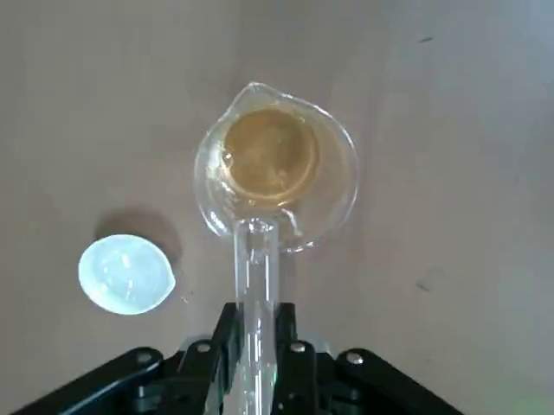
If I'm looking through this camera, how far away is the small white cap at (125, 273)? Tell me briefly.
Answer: It's roughly 251 millimetres from the lens.
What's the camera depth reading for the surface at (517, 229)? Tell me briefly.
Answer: The camera is 300 millimetres from the surface at (517, 229).
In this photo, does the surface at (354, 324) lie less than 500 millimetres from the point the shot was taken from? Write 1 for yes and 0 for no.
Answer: 1
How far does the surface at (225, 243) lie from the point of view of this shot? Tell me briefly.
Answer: I'd say 272 millimetres.
